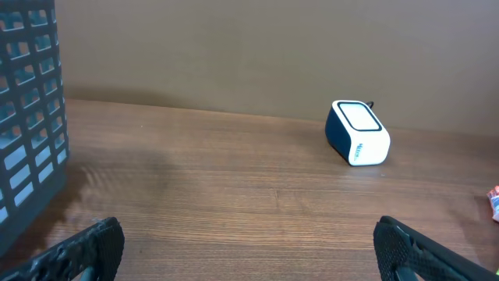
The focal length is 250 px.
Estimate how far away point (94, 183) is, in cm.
35.2
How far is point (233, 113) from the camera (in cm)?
62.3
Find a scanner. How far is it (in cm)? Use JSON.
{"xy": [359, 133], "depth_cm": 45.9}
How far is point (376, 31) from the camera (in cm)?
54.6
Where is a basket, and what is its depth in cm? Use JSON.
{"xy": [27, 117], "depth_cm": 24.5}
